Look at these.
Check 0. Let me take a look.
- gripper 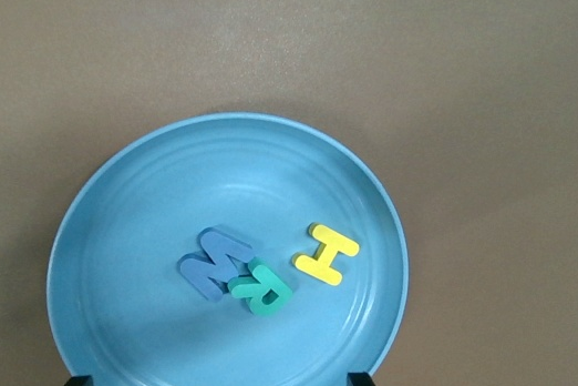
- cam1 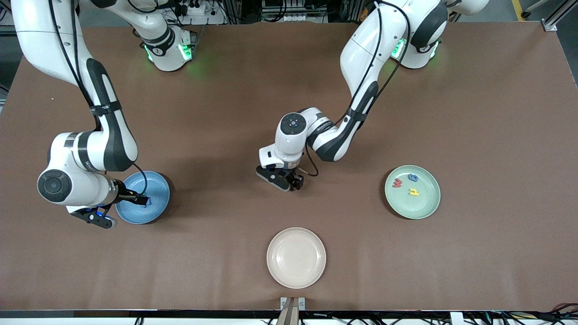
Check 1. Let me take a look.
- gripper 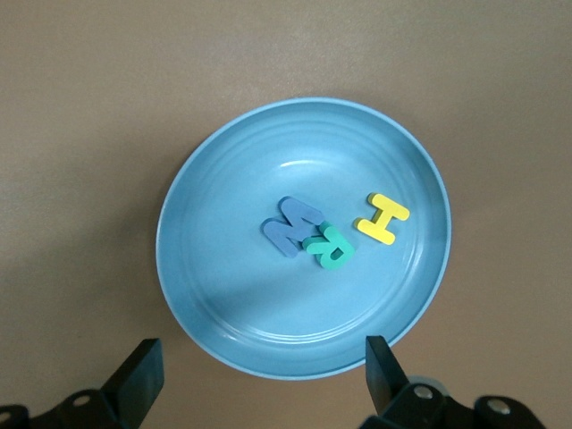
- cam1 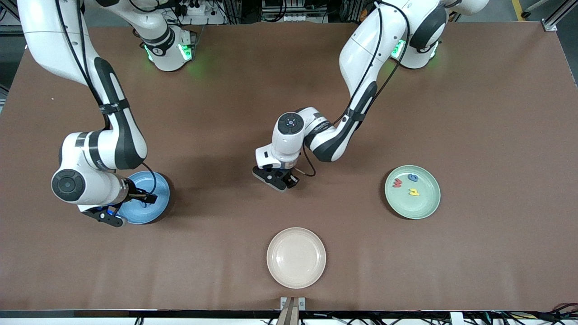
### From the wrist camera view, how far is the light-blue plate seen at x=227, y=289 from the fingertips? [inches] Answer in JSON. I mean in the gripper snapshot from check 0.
{"estimate_in": 3.6}

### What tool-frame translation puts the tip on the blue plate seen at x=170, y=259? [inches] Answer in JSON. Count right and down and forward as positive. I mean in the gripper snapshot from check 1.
{"right_in": -2.5, "down_in": -1.0, "forward_in": 2.4}

